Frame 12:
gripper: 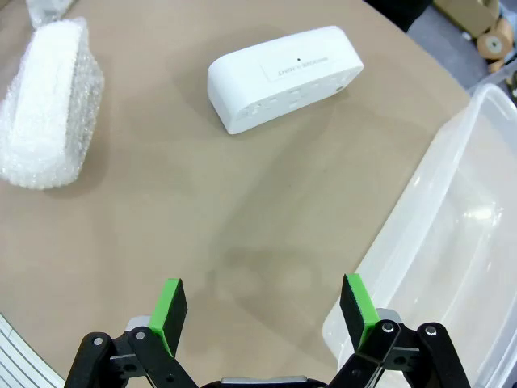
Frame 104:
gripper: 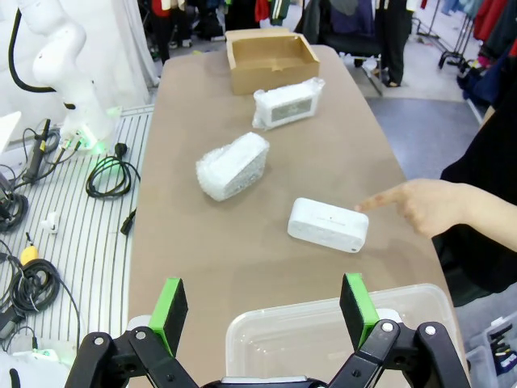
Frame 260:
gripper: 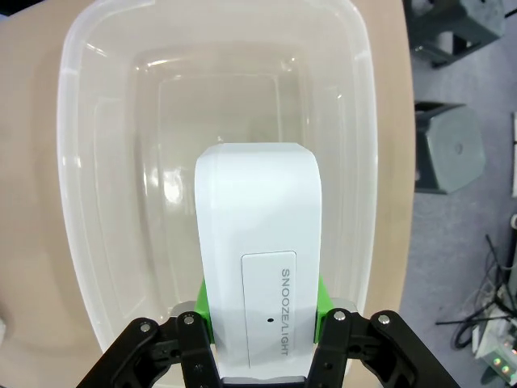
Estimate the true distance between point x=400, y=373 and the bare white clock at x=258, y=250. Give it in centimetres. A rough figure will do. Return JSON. {"estimate_cm": 7}
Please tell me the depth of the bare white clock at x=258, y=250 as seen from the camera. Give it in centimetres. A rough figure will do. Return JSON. {"estimate_cm": 11}
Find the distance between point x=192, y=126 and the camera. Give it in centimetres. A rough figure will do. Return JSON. {"estimate_cm": 27}
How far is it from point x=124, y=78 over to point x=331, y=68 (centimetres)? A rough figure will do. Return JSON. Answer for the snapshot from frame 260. {"estimate_cm": 19}
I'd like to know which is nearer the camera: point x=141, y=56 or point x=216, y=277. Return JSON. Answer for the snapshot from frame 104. {"estimate": "point x=216, y=277"}
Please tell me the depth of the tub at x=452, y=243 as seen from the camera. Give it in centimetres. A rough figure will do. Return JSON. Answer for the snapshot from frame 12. {"estimate_cm": 30}
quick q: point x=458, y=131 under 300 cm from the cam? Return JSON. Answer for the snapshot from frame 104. {"estimate": true}
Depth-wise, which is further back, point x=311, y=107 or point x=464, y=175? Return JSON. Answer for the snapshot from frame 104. {"estimate": "point x=311, y=107"}
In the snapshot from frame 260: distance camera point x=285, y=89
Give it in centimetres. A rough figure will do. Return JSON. {"estimate_cm": 27}
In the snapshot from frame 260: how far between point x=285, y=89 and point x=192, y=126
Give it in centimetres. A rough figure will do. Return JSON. {"estimate_cm": 9}
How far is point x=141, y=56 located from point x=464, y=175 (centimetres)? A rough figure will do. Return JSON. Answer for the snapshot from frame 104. {"estimate_cm": 223}
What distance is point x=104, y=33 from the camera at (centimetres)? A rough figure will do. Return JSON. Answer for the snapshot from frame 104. {"estimate_cm": 146}
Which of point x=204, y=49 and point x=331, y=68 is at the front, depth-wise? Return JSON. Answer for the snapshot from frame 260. {"estimate": "point x=331, y=68"}
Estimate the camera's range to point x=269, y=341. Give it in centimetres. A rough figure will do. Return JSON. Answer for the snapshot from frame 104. {"estimate_cm": 43}
